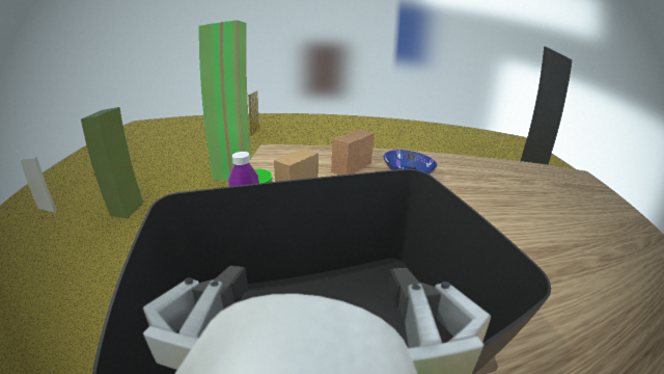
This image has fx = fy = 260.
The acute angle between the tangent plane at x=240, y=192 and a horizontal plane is 89°.
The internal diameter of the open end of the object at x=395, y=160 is 6.1 in.
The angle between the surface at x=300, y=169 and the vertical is 0°.
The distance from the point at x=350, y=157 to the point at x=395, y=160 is 6.8 in.
